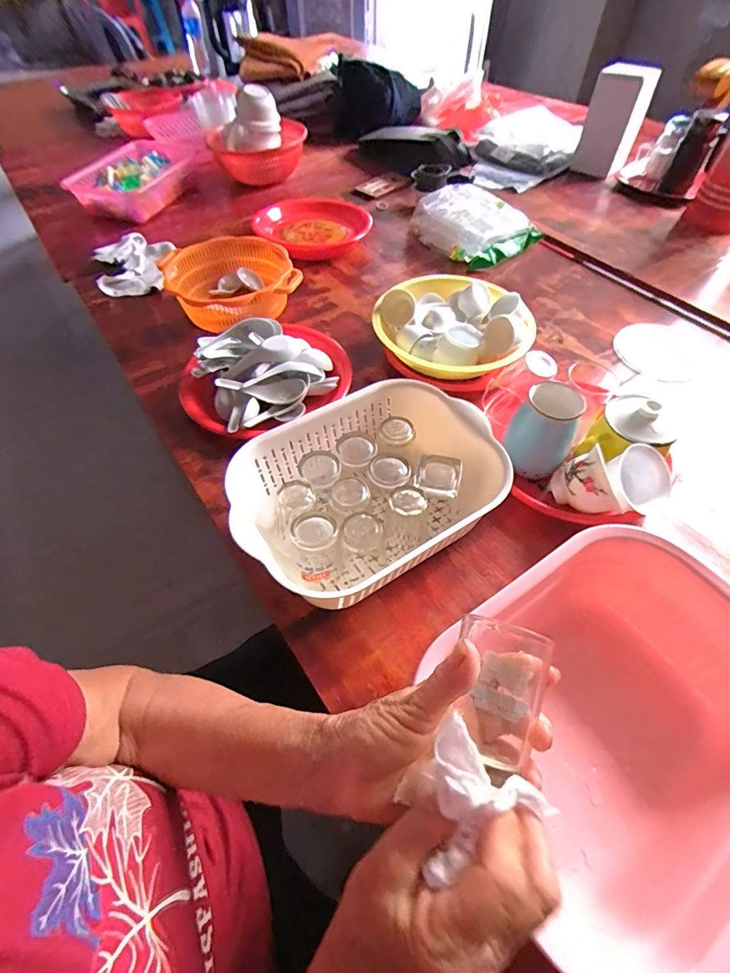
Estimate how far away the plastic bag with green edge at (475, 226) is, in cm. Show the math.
Edge pixels: (421, 197), (522, 253)
True span ≈ 25.5 cm
Span in the image = √((522 - 421)² + (253 - 197)²) = 115 px
Focal length ≈ 430 px
Distance from the camera = focal length · true span / span in the image = 430 · 25.5 / 115 = 95.3 cm
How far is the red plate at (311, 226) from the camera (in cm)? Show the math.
Edge pixels: (252, 229), (373, 223)
True span ≈ 28.4 cm
Span in the image = √((373 - 252)² + (229 - 223)²) = 121 px
Distance from the camera = focal length · true span / span in the image = 430 · 28.4 / 121 = 100.9 cm
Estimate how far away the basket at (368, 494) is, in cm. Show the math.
Edge pixels: (250, 557), (482, 412)
True span ≈ 32.5 cm
Span in the image = √((482 - 250)² + (557 - 412)²) = 274 px
Distance from the camera = focal length · true span / span in the image = 430 · 32.5 / 274 = 51.0 cm
